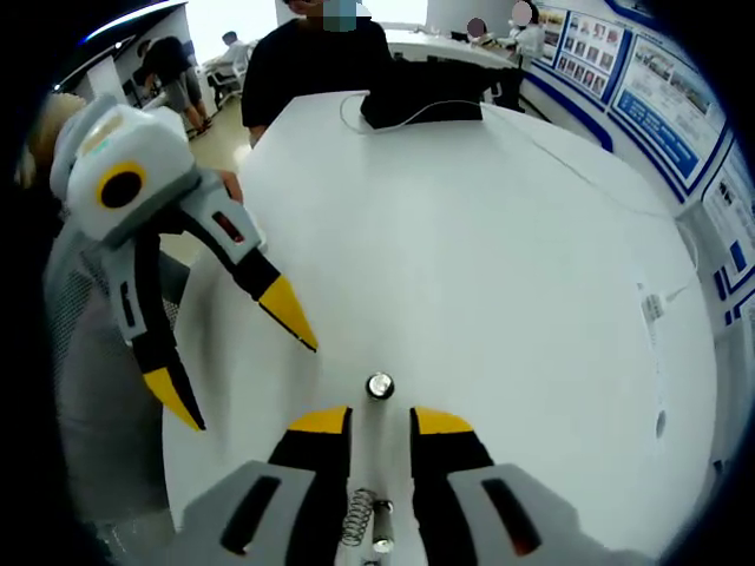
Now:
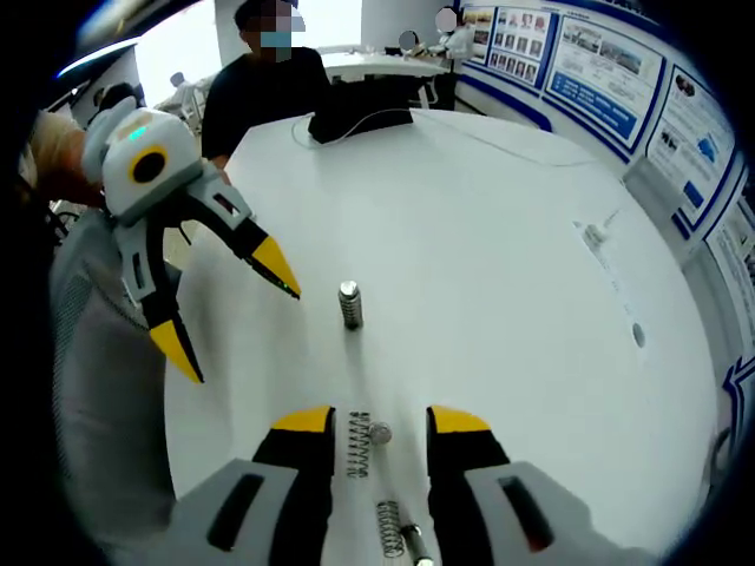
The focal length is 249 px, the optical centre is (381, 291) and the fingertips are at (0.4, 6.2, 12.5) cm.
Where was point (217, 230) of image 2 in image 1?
[219, 255]
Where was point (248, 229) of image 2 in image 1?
[255, 262]
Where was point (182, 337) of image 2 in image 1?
[178, 385]
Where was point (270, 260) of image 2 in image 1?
[282, 310]
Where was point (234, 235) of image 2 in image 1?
[237, 269]
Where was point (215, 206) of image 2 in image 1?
[214, 229]
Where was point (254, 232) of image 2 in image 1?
[262, 268]
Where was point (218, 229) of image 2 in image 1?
[220, 255]
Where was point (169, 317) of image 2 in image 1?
[163, 364]
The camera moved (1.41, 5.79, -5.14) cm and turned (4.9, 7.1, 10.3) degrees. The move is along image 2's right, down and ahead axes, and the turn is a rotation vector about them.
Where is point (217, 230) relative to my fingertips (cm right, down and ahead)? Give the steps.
Match in image 1: (219, 255)
Lens distortion: too large to triangulate
Estimated depth ≈ 16.6 cm
Right of the camera ≈ -13.3 cm
Down from the camera ≈ -5.0 cm
From the fingertips = (right, down, depth) - fingertips = (-13.3, -5.0, 16.6) - (0.4, 6.2, 12.5) = (-13.7, -11.2, 4.1) cm
Between the fingers? no
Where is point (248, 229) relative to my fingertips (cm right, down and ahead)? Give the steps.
Match in image 1: (255, 262)
Lens distortion: too large to triangulate
Estimated depth ≈ 17.2 cm
Right of the camera ≈ -10.5 cm
Down from the camera ≈ -4.9 cm
From the fingertips = (right, down, depth) - fingertips = (-10.5, -4.9, 17.2) - (0.4, 6.2, 12.5) = (-10.9, -11.1, 4.7) cm
Between the fingers? no
